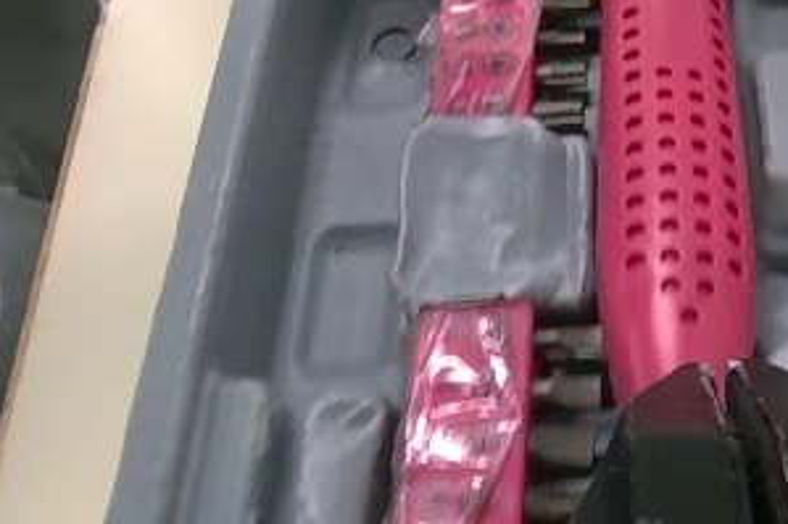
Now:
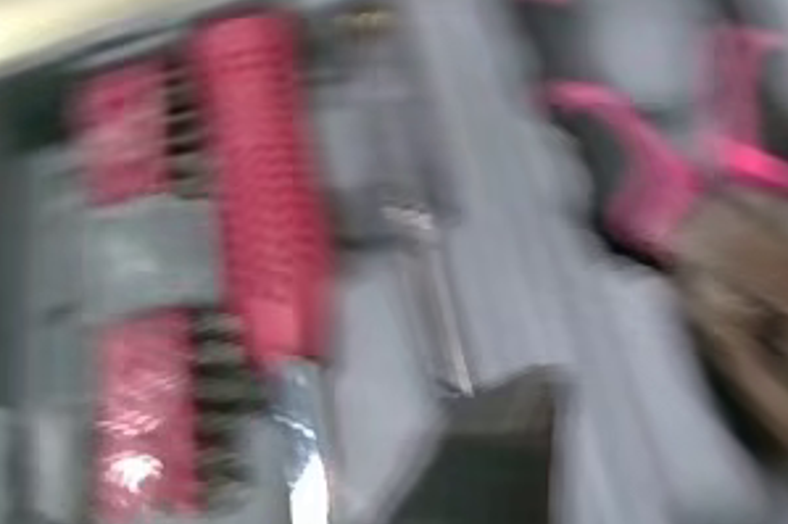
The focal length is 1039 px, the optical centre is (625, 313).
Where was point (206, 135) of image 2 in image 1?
[597, 39]
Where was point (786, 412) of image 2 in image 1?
out of view
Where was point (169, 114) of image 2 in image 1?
out of view
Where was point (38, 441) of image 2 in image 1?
[300, 439]
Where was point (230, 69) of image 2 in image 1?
out of view
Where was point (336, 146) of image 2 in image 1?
[772, 107]
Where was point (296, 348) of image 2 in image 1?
hidden
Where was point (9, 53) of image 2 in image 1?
out of view
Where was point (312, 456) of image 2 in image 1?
out of view
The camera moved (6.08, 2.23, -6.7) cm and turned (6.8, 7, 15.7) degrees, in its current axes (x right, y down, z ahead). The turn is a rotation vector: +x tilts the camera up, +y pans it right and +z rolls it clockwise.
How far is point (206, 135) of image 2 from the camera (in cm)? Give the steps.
In image 1: (597, 39)
Lens distortion: small
Without the rotation = (597, 39) rotated by (-6.8, -7, -15.7) degrees = (416, 198)
Shift in x = 416 - 206 = 210 px
Pixels from centre = 416 - 625 = -209 px
Depth = (focal length * move right - pixels from centre * move ahead) / shift = (1039 * 6.08 - (-209) * (-6.7)) / 210 = (6317.12 - 1400.3) / 210 = 4916.82 / 210 = 23.4 cm
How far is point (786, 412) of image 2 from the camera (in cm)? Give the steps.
In image 1: out of view, so can't triangulate
Depth ~ 17.4 cm
